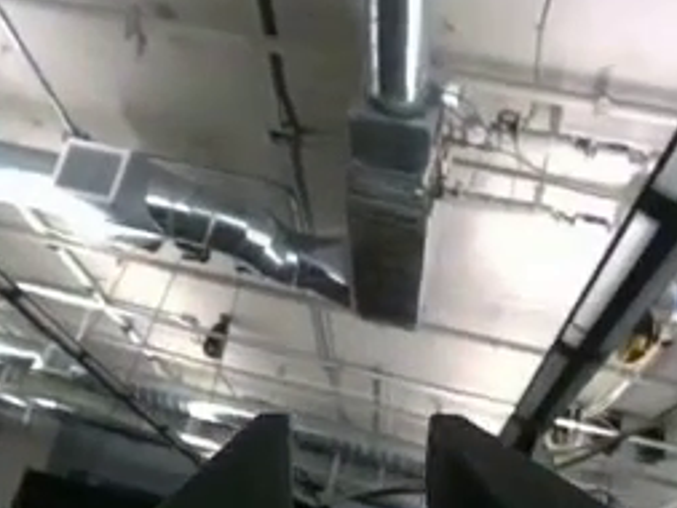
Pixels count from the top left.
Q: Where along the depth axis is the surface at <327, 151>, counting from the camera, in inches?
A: 127.0 inches from the camera.
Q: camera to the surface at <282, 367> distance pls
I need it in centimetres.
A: I'd estimate 505.1 centimetres.
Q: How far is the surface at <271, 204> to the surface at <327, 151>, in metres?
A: Looks like 0.574 metres.
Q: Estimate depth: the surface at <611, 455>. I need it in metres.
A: Somewhere near 4.682 metres.
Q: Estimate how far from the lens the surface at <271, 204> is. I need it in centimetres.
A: 371.6 centimetres from the camera.
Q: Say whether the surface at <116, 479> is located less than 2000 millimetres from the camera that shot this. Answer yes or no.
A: No.
